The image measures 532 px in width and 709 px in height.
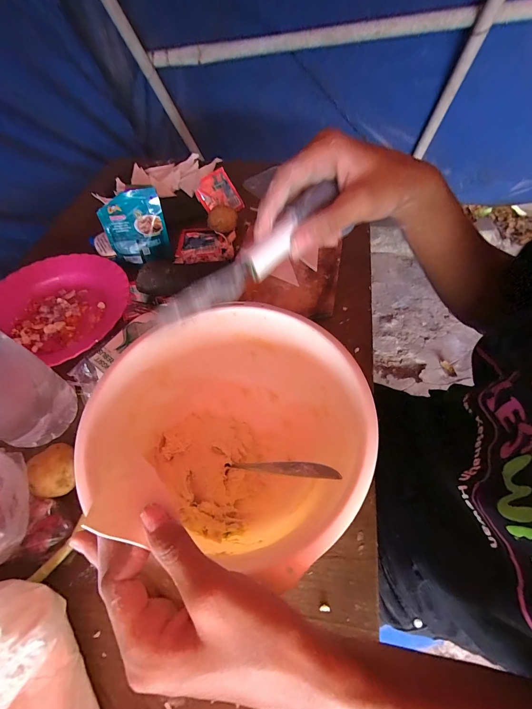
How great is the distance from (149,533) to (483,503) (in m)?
0.22

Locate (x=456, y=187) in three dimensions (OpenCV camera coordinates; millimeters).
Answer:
(867, -760, 1420)

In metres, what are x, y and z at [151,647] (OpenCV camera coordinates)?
(-0.056, 0.142, 0.151)

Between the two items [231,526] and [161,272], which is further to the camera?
[161,272]

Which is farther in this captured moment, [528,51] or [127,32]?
[528,51]

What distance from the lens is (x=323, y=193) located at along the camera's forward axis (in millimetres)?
243

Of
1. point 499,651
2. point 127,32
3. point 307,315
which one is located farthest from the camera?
point 127,32

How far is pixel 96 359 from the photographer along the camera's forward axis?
372 mm

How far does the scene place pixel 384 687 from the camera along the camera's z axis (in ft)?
0.53

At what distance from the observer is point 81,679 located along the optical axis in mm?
239

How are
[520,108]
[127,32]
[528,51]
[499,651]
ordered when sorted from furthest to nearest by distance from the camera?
1. [520,108]
2. [528,51]
3. [127,32]
4. [499,651]

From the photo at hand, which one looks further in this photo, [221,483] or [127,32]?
[127,32]

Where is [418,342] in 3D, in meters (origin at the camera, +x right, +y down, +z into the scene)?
(0.654, -0.050, 1.340)

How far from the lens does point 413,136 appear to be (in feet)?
3.97

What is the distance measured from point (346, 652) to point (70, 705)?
217 millimetres

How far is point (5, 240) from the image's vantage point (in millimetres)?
701

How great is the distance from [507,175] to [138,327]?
1.69 m

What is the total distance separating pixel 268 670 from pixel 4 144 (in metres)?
1.12

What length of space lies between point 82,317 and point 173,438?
260mm

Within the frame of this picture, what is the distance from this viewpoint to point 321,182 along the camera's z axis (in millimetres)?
243

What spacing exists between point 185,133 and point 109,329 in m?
1.30

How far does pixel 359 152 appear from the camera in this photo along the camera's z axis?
0.746 feet

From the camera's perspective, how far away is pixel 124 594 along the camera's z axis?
16.4 cm
